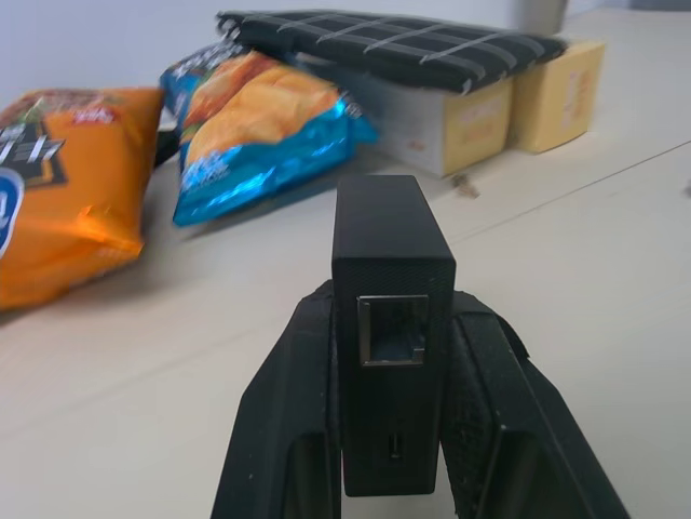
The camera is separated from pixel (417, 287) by 2.6 in.
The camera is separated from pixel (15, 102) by 11.1 in.
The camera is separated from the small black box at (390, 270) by 2.6 in.
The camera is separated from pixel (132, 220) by 8.3 in.
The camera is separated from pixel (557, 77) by 10.0 in.
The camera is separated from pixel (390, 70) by 9.2 in.
